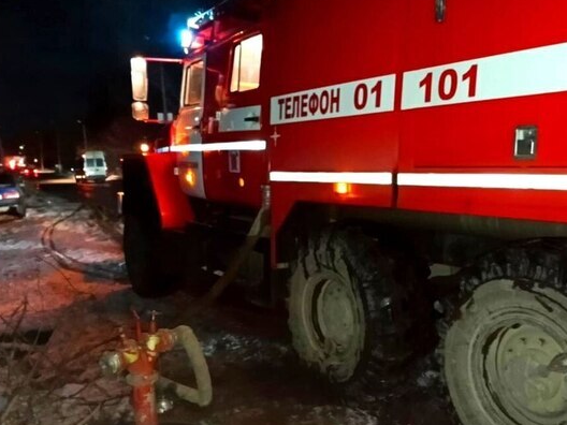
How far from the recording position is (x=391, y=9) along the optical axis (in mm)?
3360

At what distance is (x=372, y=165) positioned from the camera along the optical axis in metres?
3.46

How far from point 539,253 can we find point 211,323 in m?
4.07

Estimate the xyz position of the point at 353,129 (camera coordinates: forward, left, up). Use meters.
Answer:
(3.62, -0.45, 0.53)

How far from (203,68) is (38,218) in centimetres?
1317

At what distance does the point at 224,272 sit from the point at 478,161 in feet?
9.84

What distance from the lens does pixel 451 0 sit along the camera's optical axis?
117 inches

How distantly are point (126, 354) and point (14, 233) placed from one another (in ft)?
41.8

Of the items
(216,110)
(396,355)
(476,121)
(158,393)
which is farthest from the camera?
(216,110)

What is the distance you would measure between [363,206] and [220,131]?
2363mm

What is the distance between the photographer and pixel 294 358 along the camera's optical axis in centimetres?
491

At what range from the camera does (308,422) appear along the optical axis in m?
3.76

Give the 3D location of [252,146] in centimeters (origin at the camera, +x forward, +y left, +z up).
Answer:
(495, 26, 56)

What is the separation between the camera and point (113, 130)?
61.9m

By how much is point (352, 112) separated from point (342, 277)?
112 cm

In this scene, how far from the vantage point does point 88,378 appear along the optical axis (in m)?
4.69

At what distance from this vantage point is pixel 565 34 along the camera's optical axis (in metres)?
2.44

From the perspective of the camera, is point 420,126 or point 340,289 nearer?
point 420,126

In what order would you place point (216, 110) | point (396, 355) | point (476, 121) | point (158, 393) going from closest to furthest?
point (476, 121), point (396, 355), point (158, 393), point (216, 110)

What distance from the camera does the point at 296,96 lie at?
4241 millimetres

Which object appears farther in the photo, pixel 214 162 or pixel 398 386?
pixel 214 162

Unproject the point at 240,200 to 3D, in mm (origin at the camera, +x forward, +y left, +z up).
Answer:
(5409, 405, 114)
